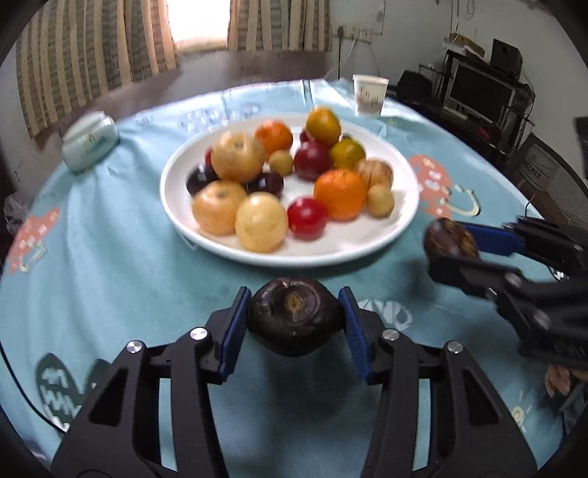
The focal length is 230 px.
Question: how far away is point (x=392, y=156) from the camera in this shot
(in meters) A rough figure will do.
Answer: 0.24 m.

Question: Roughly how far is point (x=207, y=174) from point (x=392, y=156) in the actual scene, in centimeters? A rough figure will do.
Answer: Looks like 20 cm.

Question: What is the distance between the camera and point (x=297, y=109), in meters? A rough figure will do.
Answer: Somewhere near 0.39 m.

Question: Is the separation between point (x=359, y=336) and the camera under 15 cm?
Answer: yes

